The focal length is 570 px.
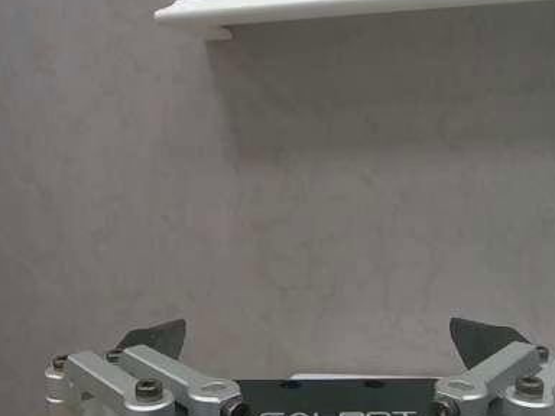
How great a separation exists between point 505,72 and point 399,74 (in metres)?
0.098

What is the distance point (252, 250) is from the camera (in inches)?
23.99

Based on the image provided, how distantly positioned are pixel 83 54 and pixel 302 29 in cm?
23.9

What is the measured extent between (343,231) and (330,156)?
7.9cm

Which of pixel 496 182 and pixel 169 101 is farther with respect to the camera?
pixel 169 101

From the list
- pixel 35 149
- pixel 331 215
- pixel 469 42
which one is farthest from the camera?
pixel 35 149

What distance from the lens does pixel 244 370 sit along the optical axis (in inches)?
25.52

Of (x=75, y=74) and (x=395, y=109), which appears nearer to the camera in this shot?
(x=395, y=109)

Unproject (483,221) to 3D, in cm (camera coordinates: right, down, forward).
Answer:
(20.4, 1.4, 55.6)

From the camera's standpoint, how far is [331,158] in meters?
0.574

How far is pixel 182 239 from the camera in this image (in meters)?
0.623

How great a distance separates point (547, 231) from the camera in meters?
0.546

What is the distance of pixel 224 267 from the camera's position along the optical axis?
619 mm

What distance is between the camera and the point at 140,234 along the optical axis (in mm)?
632

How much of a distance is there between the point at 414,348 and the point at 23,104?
0.502 metres

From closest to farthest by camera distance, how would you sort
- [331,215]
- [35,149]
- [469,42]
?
[469,42] → [331,215] → [35,149]

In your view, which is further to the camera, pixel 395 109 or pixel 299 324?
pixel 299 324

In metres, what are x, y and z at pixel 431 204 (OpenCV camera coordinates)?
(0.154, -0.004, 0.563)

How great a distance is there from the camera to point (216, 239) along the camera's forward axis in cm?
61.5

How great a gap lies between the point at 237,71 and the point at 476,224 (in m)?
0.285

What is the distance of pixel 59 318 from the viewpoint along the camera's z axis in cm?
67.2

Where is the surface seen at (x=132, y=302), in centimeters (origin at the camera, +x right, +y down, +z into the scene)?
(-16.5, 10.8, 64.9)
